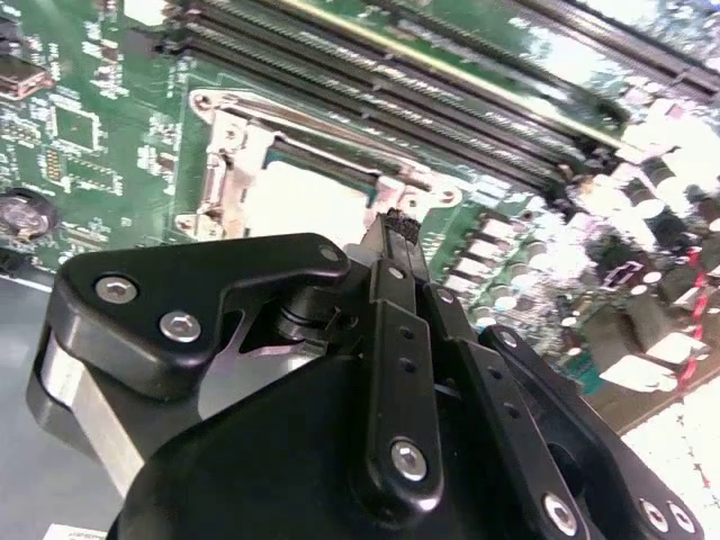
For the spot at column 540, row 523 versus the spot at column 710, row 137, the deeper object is the spot at column 710, row 137.
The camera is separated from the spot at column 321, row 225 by 17.7cm.
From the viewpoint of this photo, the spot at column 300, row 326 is 10.8cm away.
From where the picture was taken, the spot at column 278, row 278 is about 9.7cm away.
